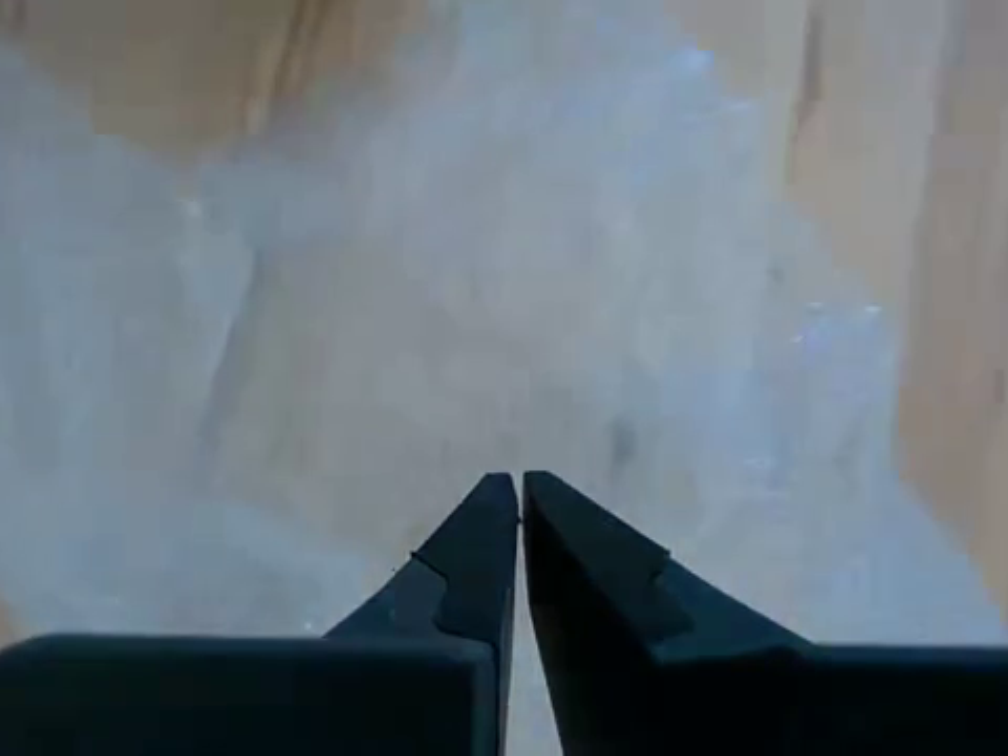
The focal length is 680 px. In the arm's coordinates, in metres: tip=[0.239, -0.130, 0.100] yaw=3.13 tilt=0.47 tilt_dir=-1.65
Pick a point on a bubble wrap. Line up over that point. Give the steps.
Bubble wrap: at (450, 454)
Where the gripper would land: (458, 492)
Gap right in the image ≈ -0.002 m
Gap up in the image ≈ 0.011 m
Image right, in the arm's axes = (cos(yaw), sin(yaw)) = (cos(3.13), sin(3.13)) = (-1.000, 0.012)
Image up, in the arm's axes = (-sin(yaw), cos(yaw)) = (-0.012, -1.000)
Move = gap right × image right + gap up × image up = -0.002 × (-1.000, 0.012) + 0.011 × (-0.012, -1.000) = (0.002, -0.011) m
Goal = tip + move = (0.239, -0.130) + (0.002, -0.011) = (0.241, -0.141) m
Length of the move = √(0.002² + (-0.011)²) = 0.011 m
Lined up before the move (within 0.02 m)? 0.011 < 0.02, so yes
